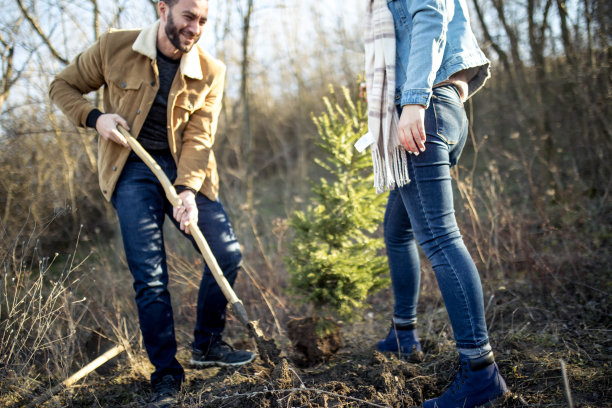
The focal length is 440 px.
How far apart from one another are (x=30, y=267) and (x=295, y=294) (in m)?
1.90

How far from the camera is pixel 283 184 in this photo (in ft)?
40.8

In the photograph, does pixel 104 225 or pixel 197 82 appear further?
pixel 104 225

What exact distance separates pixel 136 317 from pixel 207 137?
1995 mm

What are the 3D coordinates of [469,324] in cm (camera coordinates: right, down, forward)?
(72, 53, 195)

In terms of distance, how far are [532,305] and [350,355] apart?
1522 millimetres

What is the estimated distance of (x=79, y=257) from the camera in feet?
15.7

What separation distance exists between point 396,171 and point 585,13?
4.74 m

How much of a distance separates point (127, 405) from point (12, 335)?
970 mm

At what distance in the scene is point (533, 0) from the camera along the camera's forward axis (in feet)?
20.4

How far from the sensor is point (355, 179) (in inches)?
130

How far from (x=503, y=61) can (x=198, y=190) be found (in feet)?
20.1

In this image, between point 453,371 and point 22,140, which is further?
point 22,140

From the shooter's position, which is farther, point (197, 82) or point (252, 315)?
point (252, 315)

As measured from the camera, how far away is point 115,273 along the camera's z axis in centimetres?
491

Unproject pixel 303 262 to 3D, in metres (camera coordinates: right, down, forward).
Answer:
(-0.02, 0.43, 3.26)

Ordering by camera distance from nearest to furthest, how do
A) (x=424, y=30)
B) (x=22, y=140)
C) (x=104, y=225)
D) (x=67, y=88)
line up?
(x=424, y=30) → (x=67, y=88) → (x=22, y=140) → (x=104, y=225)

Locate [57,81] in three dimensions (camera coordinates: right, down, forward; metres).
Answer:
(-1.55, -0.77, 2.76)

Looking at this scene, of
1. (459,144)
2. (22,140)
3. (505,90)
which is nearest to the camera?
(459,144)

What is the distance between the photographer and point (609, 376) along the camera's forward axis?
83.4 inches

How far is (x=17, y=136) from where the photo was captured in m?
5.09

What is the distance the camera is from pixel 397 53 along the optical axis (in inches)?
86.0

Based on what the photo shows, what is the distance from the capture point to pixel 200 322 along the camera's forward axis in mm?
2928
